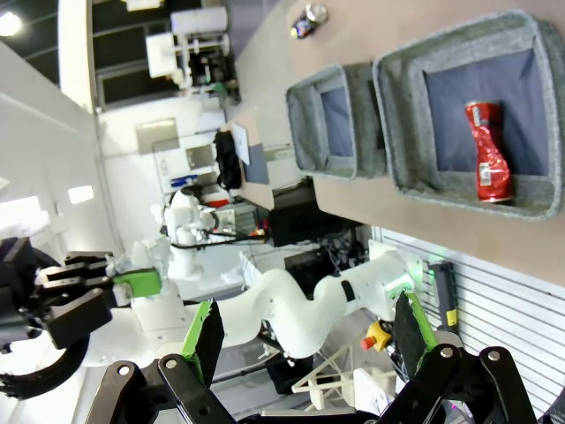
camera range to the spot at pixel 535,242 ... 0.33 m
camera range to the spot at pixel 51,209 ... 2.64 m
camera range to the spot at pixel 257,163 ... 1.92 m
